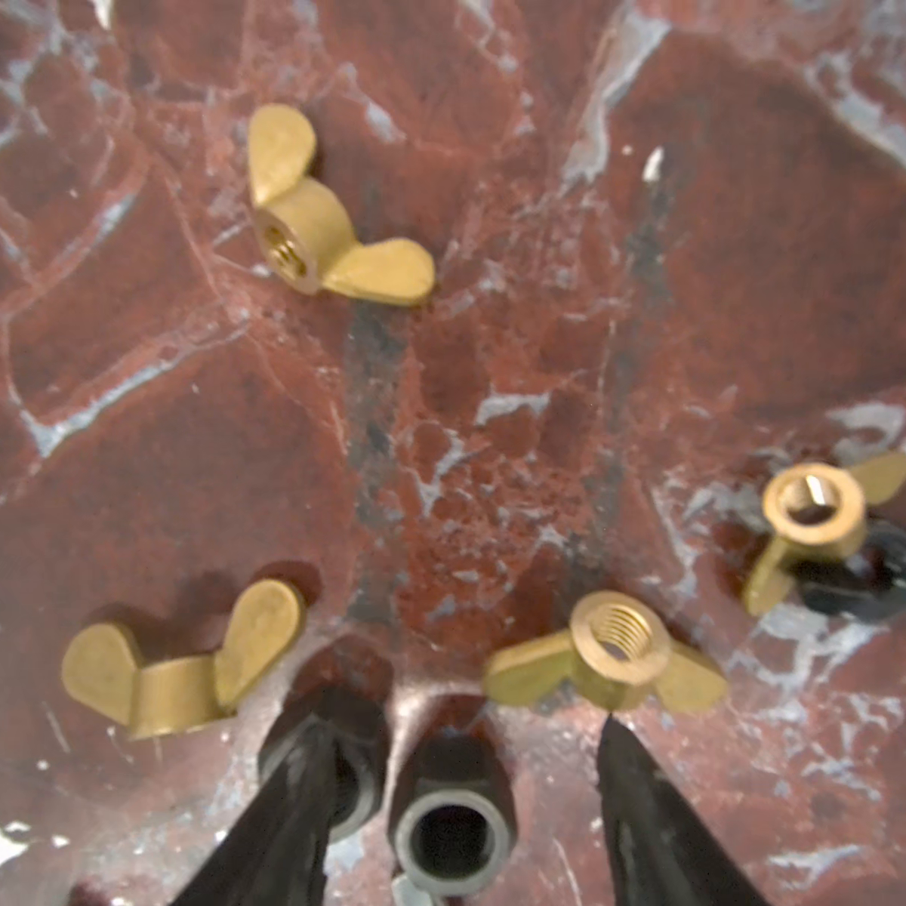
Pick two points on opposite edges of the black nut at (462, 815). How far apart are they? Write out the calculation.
Physical size ≈ 2.4 cm
Edge pixels: (391, 815), (514, 815)
Size in pixels = 514 - 391 = 123 px
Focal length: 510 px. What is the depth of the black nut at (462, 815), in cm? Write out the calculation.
Depth = focal length * physical size / size in pixels = 510 * 2.4 / 123 = 10.0 cm
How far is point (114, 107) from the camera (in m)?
0.093
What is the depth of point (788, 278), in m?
0.098
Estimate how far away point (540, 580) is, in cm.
10.7
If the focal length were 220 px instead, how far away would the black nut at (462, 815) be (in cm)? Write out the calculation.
Depth = focal length * physical size / size in pixels = 220 * 2.4 / 123 = 4.3 cm
